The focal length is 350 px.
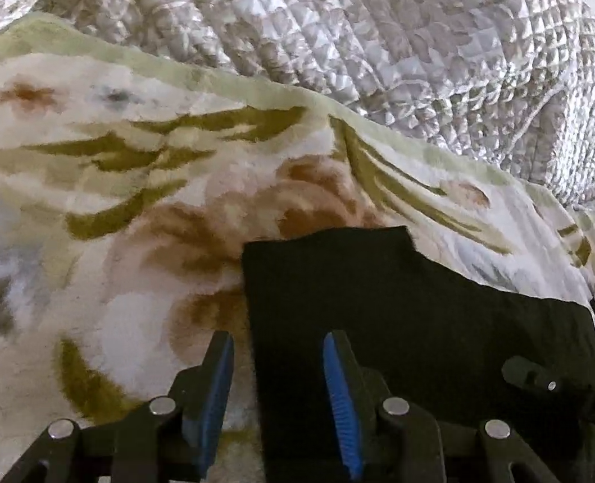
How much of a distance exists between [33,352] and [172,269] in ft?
0.271

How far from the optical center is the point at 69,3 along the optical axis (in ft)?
0.915

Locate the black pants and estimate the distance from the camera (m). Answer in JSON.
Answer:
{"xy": [400, 307], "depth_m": 0.183}

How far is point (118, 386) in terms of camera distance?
0.113m

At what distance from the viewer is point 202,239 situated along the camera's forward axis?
0.190m

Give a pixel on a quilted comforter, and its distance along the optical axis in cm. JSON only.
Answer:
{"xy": [338, 10], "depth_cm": 37.9}

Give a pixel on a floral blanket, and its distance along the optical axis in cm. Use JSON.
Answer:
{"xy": [57, 212], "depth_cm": 14.9}

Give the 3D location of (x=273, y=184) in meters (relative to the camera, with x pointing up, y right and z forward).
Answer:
(0.040, -0.017, 0.243)

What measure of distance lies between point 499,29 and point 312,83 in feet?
0.995

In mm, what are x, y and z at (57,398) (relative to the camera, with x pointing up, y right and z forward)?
(-58, -88, 95)

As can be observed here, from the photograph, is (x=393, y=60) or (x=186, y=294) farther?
(x=393, y=60)

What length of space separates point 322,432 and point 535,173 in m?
0.732

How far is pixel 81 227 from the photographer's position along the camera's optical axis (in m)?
0.155

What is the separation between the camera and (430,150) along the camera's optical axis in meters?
0.462

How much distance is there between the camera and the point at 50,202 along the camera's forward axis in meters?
0.150

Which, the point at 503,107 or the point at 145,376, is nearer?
the point at 145,376

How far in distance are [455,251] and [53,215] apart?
30.8cm

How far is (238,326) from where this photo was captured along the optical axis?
6.22 inches

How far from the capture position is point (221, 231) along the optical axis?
200 mm

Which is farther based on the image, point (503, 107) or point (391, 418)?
point (503, 107)
